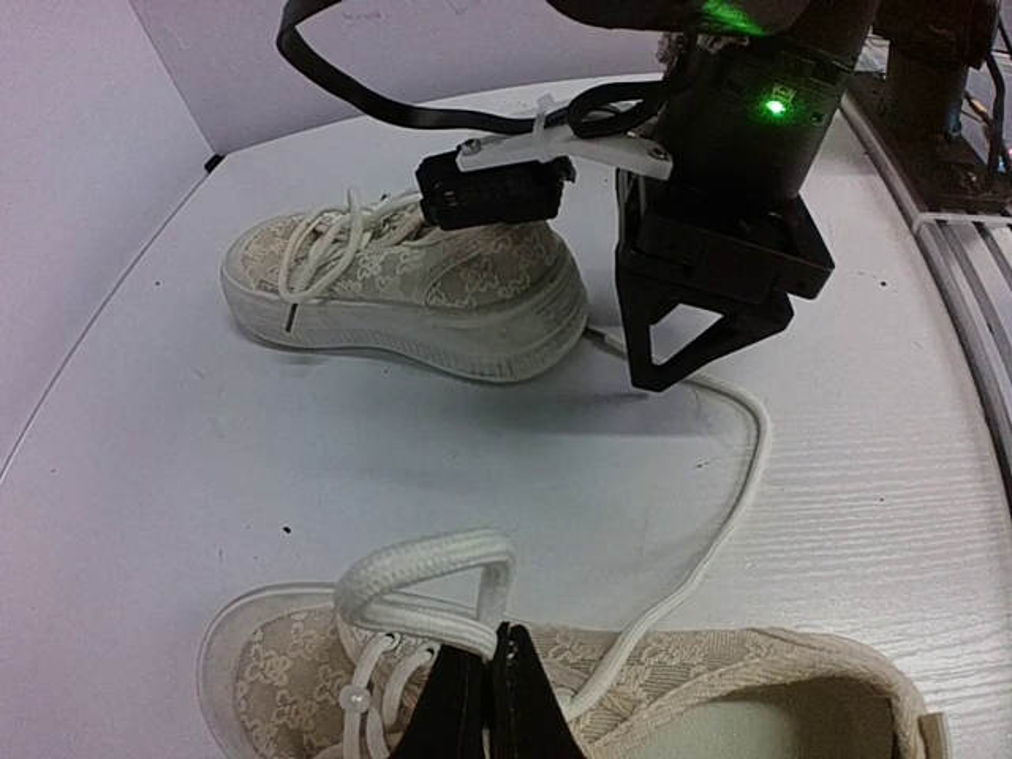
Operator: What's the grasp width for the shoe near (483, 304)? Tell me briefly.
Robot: Just about 0.077 m.
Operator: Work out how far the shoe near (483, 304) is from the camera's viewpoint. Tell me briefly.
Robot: 0.235 m or so.
